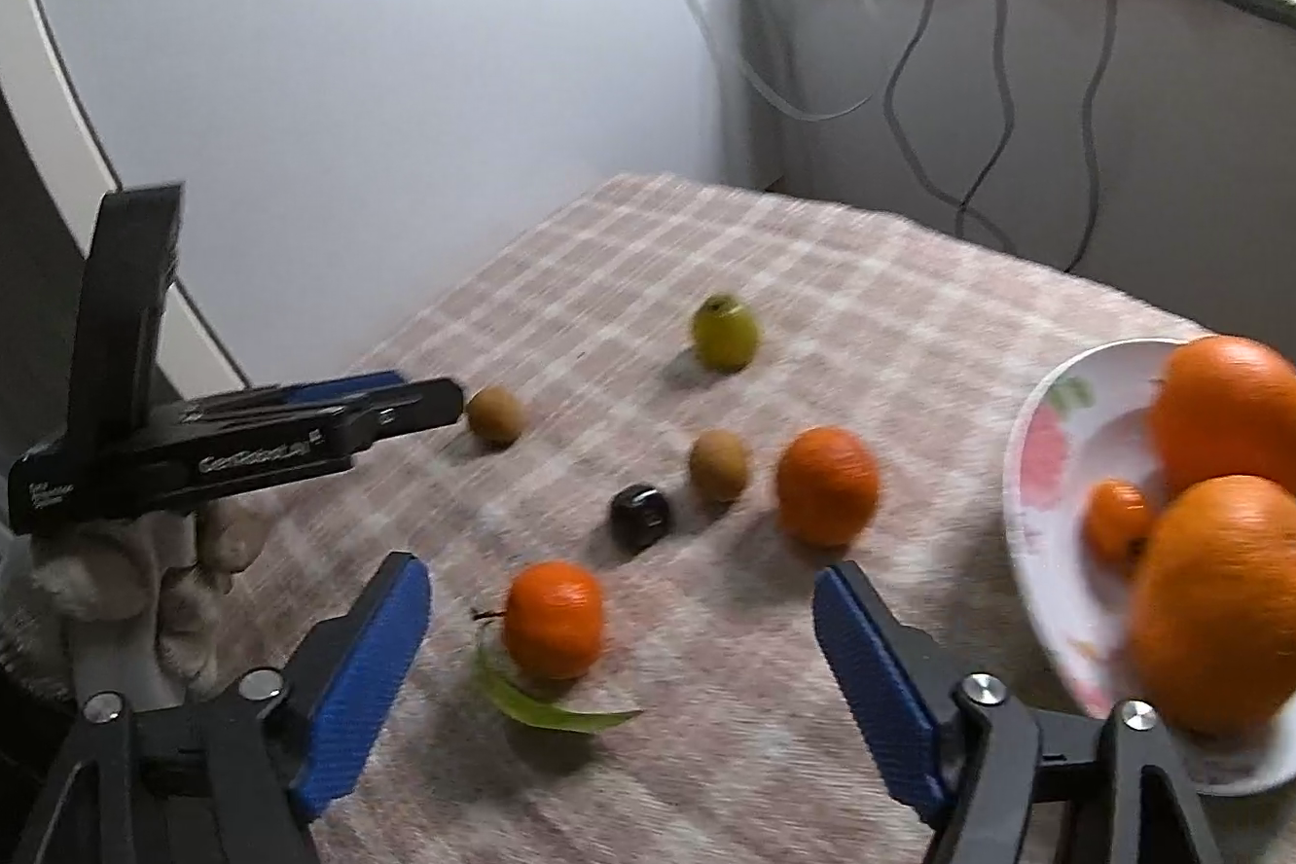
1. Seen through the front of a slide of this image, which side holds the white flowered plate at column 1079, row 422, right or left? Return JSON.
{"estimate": "right"}
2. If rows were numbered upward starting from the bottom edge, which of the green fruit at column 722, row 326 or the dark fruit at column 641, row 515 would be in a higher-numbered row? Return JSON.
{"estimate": "the green fruit"}
